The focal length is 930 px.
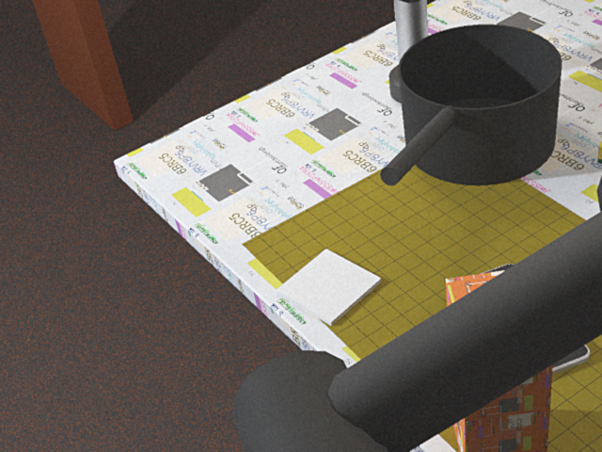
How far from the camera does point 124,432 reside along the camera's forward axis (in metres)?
1.850

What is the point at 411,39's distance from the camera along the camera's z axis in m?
1.249

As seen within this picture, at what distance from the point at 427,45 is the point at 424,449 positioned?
570mm

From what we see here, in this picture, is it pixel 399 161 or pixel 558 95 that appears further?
pixel 558 95

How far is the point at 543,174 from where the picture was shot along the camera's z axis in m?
1.153

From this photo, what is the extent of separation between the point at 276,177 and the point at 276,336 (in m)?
0.830

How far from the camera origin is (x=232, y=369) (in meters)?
1.939

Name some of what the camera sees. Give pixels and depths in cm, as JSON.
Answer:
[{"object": "tile", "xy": [328, 286], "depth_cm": 104.3}]

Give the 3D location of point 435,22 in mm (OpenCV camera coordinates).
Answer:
(213, -324, 1476)

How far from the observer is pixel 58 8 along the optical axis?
2570 millimetres

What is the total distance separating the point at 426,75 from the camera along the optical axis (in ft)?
4.090

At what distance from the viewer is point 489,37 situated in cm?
122.9

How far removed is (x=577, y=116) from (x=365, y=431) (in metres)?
0.937

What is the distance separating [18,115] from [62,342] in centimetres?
102.7

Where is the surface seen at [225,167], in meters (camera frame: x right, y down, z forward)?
(-0.102, -0.079, 1.253)

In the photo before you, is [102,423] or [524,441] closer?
[524,441]

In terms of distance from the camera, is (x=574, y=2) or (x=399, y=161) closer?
(x=399, y=161)

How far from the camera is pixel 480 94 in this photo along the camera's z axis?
1287mm
